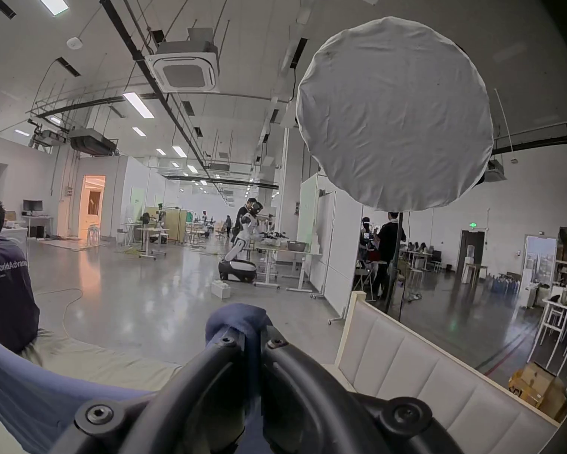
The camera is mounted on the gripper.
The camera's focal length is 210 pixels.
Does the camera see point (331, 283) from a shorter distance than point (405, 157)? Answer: no
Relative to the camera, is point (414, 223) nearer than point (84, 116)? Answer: no
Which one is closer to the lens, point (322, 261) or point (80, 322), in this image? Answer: point (80, 322)
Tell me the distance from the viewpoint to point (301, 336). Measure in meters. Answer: 2.07 m
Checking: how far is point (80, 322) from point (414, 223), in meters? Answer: 8.88 m
